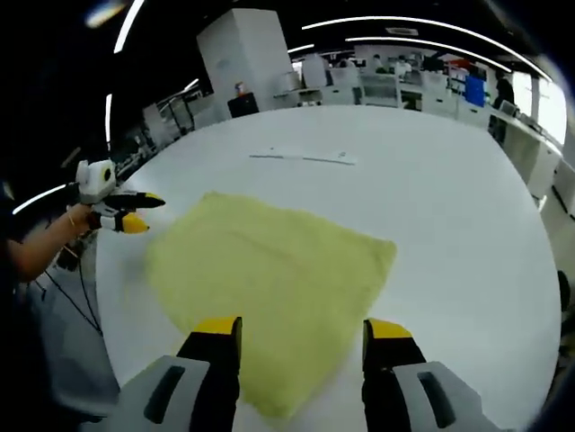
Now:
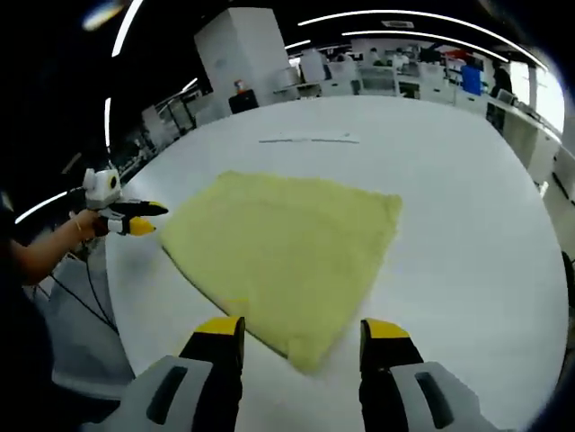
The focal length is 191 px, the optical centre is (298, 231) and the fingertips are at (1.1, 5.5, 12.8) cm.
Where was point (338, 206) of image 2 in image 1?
[323, 251]
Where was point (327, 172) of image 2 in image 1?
[316, 202]
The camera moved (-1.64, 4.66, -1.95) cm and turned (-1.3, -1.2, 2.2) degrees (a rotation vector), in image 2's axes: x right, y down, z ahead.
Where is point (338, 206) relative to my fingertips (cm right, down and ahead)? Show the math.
In image 1: (323, 251)
Lens distortion: small
Without the rotation = (323, 251) rotated by (1.3, 1.2, -2.2) degrees = (328, 246)
Shift in y = 246 - 206 = 40 px
Pixels from centre = 246 - 231 = 15 px
Depth = (focal length * move down - pixels from centre * move ahead) / shift = (191 * 4.66 - 15 * (-1.95)) / 40 = (890.06 - (-29.25)) / 40 = 919.31 / 40 = 23.0 cm
Right of the camera = (x - centre x) * depth / focal length = (338 - 298) * 23.0 / 191 = 4.8 cm
Down from the camera = (y - centre y) * depth / focal length = (206 - 231) * 23.0 / 191 = -3.0 cm
Offset = (right, down, depth) - fingertips = (4.8, -3.0, 23.0) - (1.1, 5.5, 12.8) = (3.7, -8.5, 10.2) cm
If I closed now, would that point be between the fingertips? no
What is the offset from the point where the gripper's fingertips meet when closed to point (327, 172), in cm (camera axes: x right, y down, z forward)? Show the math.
In image 1: (316, 202)
Lens distortion: too large to triangulate
Depth by eye: about 30.3 cm
Right of the camera: about 4.8 cm
Down from the camera: about -9.9 cm
Offset = (right, down, depth) - fingertips = (4.8, -9.9, 30.3) - (1.1, 5.5, 12.8) = (3.7, -15.4, 17.5) cm
If I closed now, would that point be between the fingertips? no
